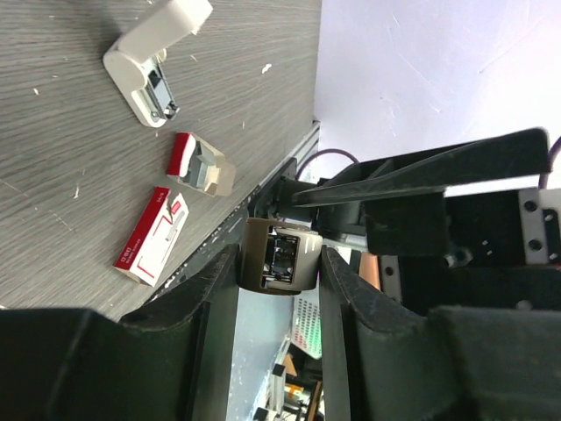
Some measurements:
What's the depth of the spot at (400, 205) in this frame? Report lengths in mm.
I'd say 207 millimetres.
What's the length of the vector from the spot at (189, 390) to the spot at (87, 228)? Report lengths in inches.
Roughly 6.9 inches.
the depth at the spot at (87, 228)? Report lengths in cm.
It's about 21.0 centimetres away.
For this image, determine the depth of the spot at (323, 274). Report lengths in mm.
The depth is 117 millimetres.
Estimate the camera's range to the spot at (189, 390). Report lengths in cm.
About 6.8 centimetres.
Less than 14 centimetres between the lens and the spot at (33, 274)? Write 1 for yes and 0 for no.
0
